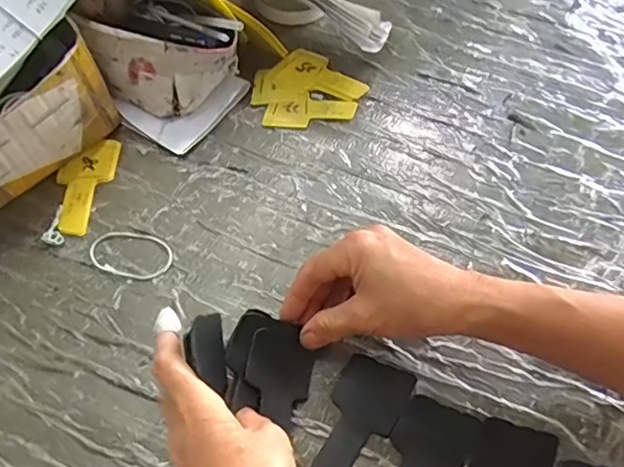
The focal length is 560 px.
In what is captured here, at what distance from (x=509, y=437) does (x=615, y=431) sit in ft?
0.23

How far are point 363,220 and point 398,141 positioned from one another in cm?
8.5

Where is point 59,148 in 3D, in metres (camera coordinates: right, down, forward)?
(-0.202, -0.068, 0.446)

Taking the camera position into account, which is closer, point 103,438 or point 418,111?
point 103,438

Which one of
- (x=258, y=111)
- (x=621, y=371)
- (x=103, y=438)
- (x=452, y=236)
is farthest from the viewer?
(x=258, y=111)

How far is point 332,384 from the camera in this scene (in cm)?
38.1

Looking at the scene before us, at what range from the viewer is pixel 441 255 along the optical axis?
0.43 metres

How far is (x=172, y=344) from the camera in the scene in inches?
12.88

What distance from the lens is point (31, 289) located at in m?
0.42

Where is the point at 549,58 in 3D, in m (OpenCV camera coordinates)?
(0.225, -0.165, 0.527)

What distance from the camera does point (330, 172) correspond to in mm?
467

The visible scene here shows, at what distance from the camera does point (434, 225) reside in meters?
0.44

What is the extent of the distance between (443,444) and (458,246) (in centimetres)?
14.9

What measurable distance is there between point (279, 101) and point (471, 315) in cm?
27.2

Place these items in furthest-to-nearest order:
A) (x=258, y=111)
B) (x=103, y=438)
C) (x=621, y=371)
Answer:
(x=258, y=111) → (x=103, y=438) → (x=621, y=371)

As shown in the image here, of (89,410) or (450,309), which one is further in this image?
(89,410)

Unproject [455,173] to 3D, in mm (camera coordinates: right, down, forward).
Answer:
(120, -50, 466)

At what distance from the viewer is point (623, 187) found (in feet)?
1.50

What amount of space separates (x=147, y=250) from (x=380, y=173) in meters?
0.20

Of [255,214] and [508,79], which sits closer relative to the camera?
[255,214]

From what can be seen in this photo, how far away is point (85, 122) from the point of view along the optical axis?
455mm

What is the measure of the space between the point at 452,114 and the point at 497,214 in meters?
0.11

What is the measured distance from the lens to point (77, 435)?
0.37 metres
